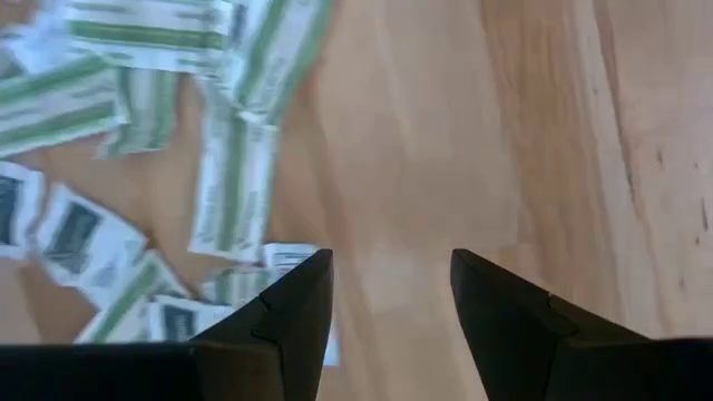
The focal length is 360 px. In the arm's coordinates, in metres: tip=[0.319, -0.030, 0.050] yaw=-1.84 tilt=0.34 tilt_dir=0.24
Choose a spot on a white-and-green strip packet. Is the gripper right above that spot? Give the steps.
White-and-green strip packet: pixel (238, 157)
Spot straight below the gripper: (408, 231)
Gap right in the picture ≈ -0.079 m
Gap up in the picture ≈ 0.034 m
Picture right, in the arm's axes = (cos(yaw), sin(yaw)) = (cos(-1.84), sin(-1.84)) = (-0.266, -0.964)
Picture up, in the arm's axes = (-sin(yaw), cos(yaw)) = (0.964, -0.266)
Move = gap right · picture right + gap up · picture up = -0.079 · (-0.266, -0.964) + 0.034 · (0.964, -0.266) = (0.054, 0.067) m
Target = tip + move = (0.319, -0.030) + (0.054, 0.067) = (0.373, 0.037) m
Distance to move = √(0.054² + 0.067²) = 0.086 m
Lined up (within 0.02 m)? 0.086 ≥ 0.02, so no
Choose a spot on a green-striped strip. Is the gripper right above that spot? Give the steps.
Green-striped strip: pixel (196, 39)
Spot straight below the gripper: (408, 231)
Gap right in the picture ≈ -0.098 m
Gap up in the picture ≈ 0.090 m
Picture right, in the arm's axes = (cos(yaw), sin(yaw)) = (cos(-1.84), sin(-1.84)) = (-0.266, -0.964)
Picture up, in the arm's axes = (-sin(yaw), cos(yaw)) = (0.964, -0.266)
Move = gap right · picture right + gap up · picture up = -0.098 · (-0.266, -0.964) + 0.090 · (0.964, -0.266) = (0.113, 0.071) m
Target = tip + move = (0.319, -0.030) + (0.113, 0.071) = (0.432, 0.041) m
Distance to move = √(0.113² + 0.071²) = 0.133 m
Lined up (within 0.02 m)? 0.133 ≥ 0.02, so no
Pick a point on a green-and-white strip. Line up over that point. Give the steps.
Green-and-white strip: pixel (147, 85)
Spot straight below the gripper: (408, 231)
Gap right in the picture ≈ -0.125 m
Gap up in the picture ≈ 0.070 m
Picture right, in the arm's axes = (cos(yaw), sin(yaw)) = (cos(-1.84), sin(-1.84)) = (-0.266, -0.964)
Picture up, in the arm's axes = (-sin(yaw), cos(yaw)) = (0.964, -0.266)
Move = gap right · picture right + gap up · picture up = -0.125 · (-0.266, -0.964) + 0.070 · (0.964, -0.266) = (0.101, 0.102) m
Target = tip + move = (0.319, -0.030) + (0.101, 0.102) = (0.420, 0.072) m
Distance to move = √(0.101² + 0.102²) = 0.144 m
Lined up to begin with (within 0.02 m)? 0.144 ≥ 0.02, so no
